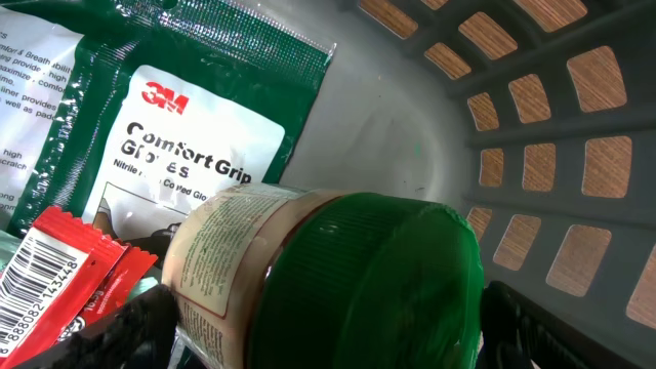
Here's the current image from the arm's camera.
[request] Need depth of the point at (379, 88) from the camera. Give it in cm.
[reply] Its depth is about 15.5 centimeters.
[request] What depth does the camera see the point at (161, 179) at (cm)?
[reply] That's 13.1 centimeters.
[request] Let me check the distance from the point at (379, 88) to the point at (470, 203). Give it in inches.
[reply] Roughly 2.7 inches in a straight line.
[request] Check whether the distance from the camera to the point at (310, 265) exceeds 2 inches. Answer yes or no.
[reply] yes
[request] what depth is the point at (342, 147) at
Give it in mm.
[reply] I'd estimate 155 millimeters.
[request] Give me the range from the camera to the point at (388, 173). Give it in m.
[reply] Looks like 0.161 meters.
